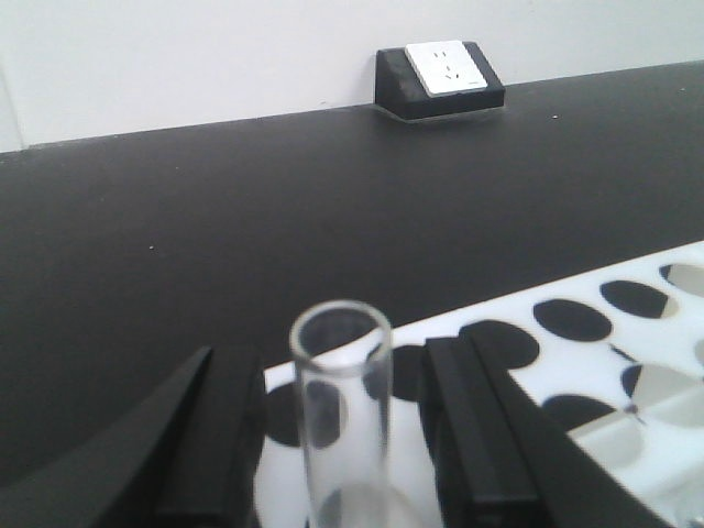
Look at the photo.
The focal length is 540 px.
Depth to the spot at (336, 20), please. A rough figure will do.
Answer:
About 66 cm.
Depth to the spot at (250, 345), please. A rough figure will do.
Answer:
About 31 cm.
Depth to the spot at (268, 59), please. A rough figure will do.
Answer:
About 65 cm.
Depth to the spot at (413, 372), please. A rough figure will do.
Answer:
About 15 cm.
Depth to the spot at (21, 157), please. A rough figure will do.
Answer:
About 55 cm.
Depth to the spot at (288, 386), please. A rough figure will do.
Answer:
About 17 cm.
